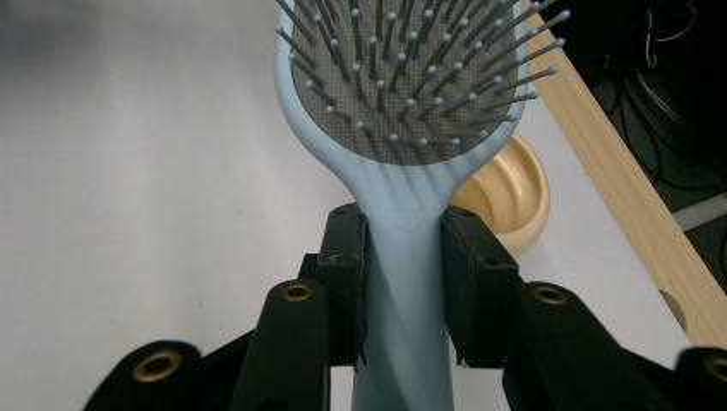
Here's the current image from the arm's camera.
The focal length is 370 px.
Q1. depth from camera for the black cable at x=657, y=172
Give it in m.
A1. Roughly 1.319 metres.

